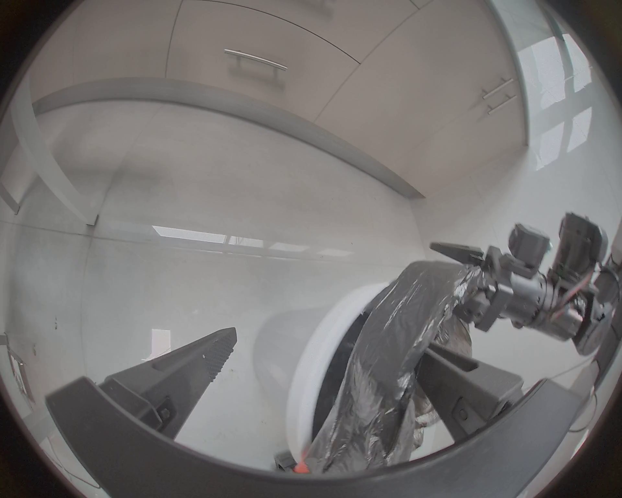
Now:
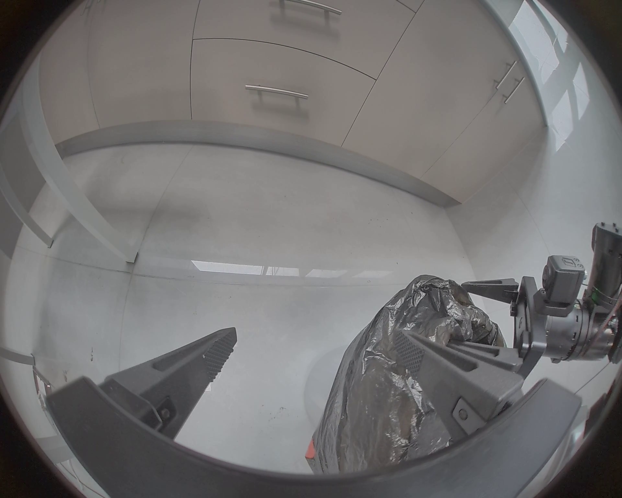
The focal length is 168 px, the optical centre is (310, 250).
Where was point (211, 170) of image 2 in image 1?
[180, 132]
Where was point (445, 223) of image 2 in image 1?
[408, 214]
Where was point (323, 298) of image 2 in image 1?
[282, 270]
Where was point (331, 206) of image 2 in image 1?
[299, 182]
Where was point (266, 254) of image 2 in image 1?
[229, 223]
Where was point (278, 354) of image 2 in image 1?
[236, 322]
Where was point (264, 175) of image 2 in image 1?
[234, 143]
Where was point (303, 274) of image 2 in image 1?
[267, 246]
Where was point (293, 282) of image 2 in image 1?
[254, 252]
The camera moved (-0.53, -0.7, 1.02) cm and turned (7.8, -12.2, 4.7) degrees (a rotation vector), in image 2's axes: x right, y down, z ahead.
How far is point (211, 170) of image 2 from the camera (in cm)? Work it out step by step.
In image 1: (180, 132)
Lens distortion: too large to triangulate
Estimated depth: about 40.8 cm
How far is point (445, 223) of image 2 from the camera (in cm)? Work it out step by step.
In image 1: (408, 214)
Lens distortion: too large to triangulate
Estimated depth: about 75.8 cm
